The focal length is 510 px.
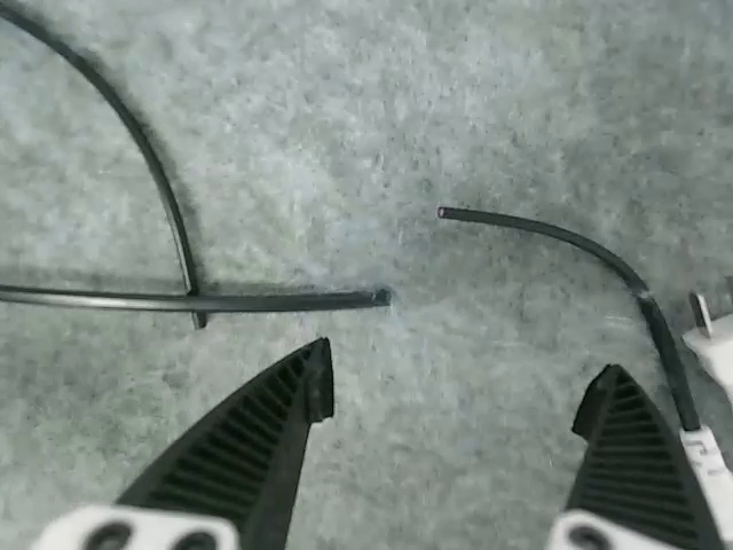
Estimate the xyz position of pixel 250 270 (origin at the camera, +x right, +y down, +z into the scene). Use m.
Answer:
(-0.040, -0.001, 0.163)

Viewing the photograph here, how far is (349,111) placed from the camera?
0.154 metres

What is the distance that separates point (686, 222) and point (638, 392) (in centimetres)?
8.4

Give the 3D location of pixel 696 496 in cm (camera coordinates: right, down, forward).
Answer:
(5.0, 3.4, 8.0)

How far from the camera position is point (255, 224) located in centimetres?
16.0

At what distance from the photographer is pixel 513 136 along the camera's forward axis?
15.8 centimetres

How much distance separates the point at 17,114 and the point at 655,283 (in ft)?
0.664

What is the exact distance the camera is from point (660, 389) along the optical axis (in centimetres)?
17.7

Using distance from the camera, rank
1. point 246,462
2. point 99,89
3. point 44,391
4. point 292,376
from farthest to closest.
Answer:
point 44,391, point 99,89, point 292,376, point 246,462

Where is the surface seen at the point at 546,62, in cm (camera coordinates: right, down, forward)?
(5.0, -6.3, 15.4)

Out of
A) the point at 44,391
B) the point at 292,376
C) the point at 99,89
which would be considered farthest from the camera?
the point at 44,391

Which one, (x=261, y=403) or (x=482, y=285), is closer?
(x=261, y=403)

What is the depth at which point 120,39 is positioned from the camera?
14.7 cm

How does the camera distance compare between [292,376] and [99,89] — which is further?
[99,89]

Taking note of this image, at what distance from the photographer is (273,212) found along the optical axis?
15.9 centimetres

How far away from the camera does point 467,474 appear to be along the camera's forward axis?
0.181 meters

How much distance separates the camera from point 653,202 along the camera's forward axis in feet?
0.536

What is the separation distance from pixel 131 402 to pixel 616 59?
186 mm

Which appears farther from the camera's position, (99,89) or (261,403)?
(99,89)

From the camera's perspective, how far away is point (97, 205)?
0.157 m

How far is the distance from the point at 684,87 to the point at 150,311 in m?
0.177

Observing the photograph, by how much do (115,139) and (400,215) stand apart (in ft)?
0.287

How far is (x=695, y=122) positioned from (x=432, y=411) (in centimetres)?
12.4
